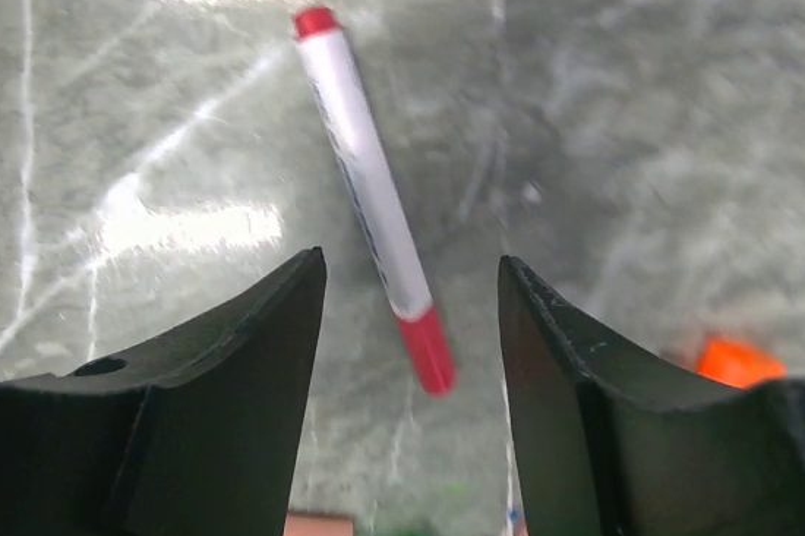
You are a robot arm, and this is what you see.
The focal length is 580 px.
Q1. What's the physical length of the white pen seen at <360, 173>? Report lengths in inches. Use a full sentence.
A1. End to end, the white pen seen at <360, 173> spans about 4.9 inches.

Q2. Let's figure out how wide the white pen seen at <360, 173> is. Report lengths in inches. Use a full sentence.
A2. For the white pen seen at <360, 173>, the width is 0.5 inches.

